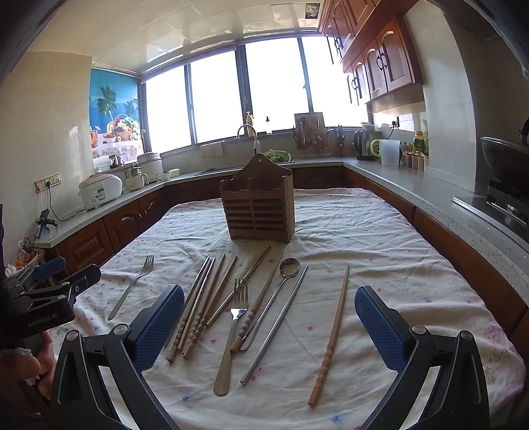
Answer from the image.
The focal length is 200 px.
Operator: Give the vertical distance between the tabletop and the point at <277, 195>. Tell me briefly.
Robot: Relative to the tabletop, the height of the point at <277, 195> is 9.9 centimetres.
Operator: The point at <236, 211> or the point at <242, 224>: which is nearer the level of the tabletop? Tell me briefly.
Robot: Of the point at <236, 211> and the point at <242, 224>, the point at <242, 224> is lower.
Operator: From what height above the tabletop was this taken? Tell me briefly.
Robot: The lens's height over the tabletop is 20.0 centimetres.
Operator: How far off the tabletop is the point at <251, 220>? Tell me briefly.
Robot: Relative to the tabletop, the height of the point at <251, 220> is 4.5 centimetres.
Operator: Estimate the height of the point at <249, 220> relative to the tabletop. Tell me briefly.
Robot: Relative to the tabletop, the height of the point at <249, 220> is 4.6 centimetres.
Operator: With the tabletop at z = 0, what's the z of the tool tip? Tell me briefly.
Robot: The fingertips are 11.6 centimetres off the tabletop.
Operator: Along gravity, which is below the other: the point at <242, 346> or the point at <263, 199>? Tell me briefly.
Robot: Of the point at <242, 346> and the point at <263, 199>, the point at <242, 346> is lower.
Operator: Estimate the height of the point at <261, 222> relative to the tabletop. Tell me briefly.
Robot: Measured up from the tabletop, the point at <261, 222> is at 4.1 centimetres.
